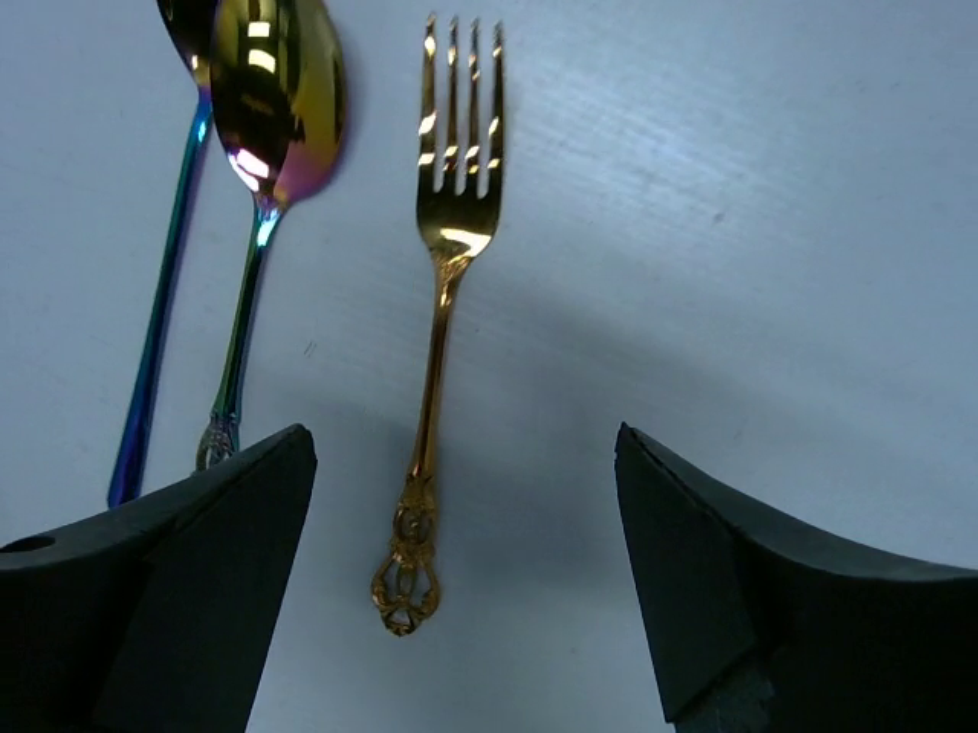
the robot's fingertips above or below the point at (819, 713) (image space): above
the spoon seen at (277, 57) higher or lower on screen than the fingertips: higher
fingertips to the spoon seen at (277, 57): 11.1 centimeters
